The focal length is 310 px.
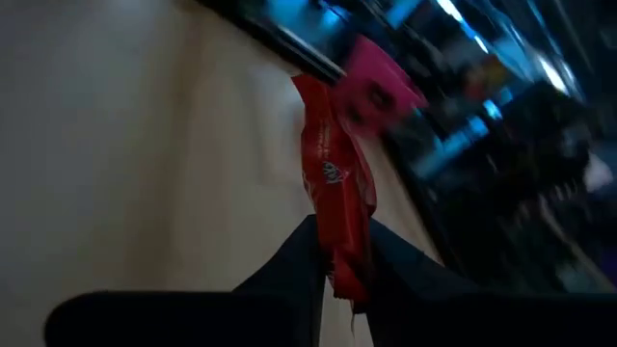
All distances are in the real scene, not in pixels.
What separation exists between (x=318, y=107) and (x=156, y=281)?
139 mm

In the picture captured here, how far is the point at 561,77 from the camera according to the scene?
2890 mm

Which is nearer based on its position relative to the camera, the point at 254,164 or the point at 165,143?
the point at 165,143

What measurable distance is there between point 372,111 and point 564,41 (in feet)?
11.436

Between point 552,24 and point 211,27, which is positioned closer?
point 211,27

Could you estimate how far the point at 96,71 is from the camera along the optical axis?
0.786 feet

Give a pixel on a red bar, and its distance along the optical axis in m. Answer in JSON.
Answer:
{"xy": [335, 183], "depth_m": 0.089}

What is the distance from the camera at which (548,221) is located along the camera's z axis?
2.688 metres

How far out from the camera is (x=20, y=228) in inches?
5.75

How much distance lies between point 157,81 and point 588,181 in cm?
339.1

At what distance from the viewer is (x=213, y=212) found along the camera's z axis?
0.760 feet

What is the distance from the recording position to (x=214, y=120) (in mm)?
305

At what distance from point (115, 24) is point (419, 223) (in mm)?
472

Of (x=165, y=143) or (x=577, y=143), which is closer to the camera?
(x=165, y=143)

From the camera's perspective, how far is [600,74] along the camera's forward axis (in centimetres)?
277.3

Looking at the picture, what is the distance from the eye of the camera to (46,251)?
147 millimetres

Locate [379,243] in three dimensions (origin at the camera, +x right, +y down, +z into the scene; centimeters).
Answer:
(1.8, 1.8, 8.2)

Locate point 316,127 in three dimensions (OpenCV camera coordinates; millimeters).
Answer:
(1, -15, 99)
